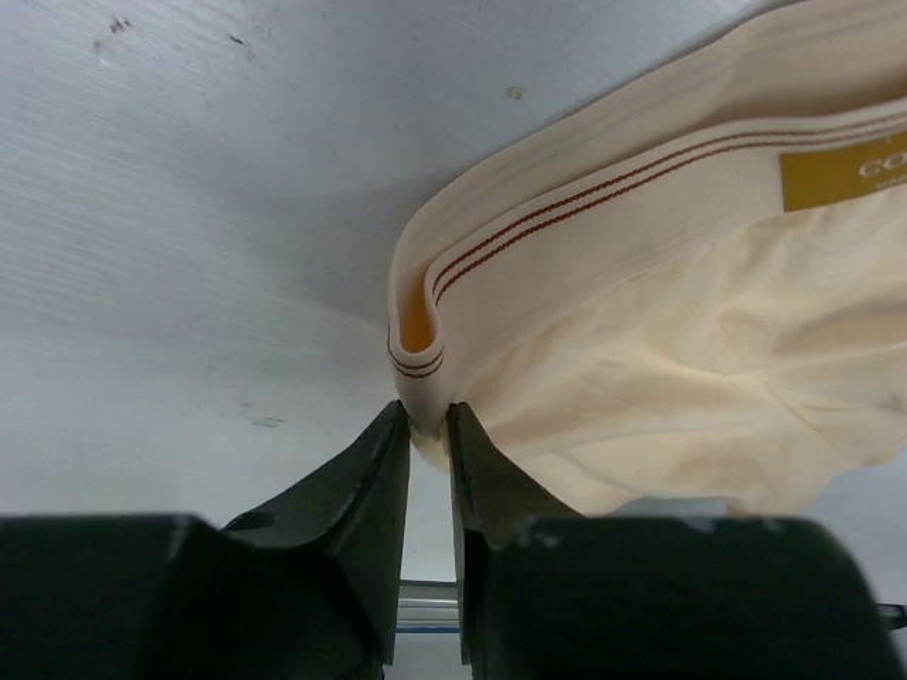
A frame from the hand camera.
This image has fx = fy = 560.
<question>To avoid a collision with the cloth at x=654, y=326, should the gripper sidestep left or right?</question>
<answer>left</answer>
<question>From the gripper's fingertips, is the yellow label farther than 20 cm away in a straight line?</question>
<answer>nope</answer>
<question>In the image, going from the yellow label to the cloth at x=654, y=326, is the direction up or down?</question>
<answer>down</answer>
